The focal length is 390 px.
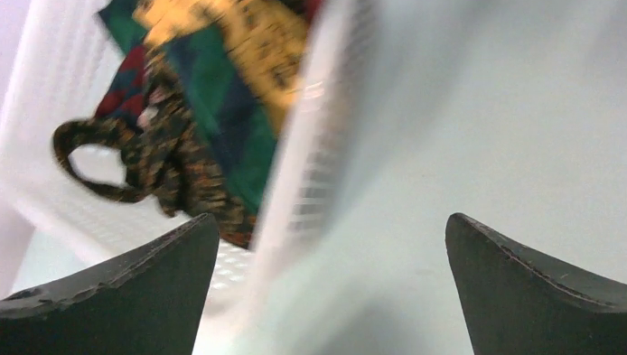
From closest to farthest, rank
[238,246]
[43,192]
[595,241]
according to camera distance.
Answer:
[595,241] → [238,246] → [43,192]

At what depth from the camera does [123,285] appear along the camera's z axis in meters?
0.086

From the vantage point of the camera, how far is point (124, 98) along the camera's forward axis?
369 millimetres

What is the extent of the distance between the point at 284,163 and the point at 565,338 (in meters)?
0.145

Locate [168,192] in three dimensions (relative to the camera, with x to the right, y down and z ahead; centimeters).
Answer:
(-11.3, 1.2, 31.0)

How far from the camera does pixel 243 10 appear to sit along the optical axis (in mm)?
241

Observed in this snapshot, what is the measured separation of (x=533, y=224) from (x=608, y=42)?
10.6 cm

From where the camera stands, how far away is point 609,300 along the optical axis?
6.3 cm

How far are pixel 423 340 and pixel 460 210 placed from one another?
0.272ft

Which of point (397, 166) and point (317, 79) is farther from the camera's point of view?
point (397, 166)

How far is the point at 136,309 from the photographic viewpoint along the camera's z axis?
9.1cm

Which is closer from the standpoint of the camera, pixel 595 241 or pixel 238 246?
pixel 595 241

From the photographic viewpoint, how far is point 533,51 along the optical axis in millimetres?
220

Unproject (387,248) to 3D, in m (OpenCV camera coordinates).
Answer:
(0.049, 0.047, 0.255)

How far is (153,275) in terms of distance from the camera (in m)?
0.099

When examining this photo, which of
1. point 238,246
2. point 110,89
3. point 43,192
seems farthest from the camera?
point 110,89

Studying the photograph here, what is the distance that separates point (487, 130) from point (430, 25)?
83 mm

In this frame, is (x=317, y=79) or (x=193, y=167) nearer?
(x=317, y=79)

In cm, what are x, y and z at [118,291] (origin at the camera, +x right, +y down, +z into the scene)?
(-4.1, 2.4, 8.4)

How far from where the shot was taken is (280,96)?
236mm

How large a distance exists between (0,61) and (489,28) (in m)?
0.527

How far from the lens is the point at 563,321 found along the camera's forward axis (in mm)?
71

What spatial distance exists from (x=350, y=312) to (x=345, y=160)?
0.105 m
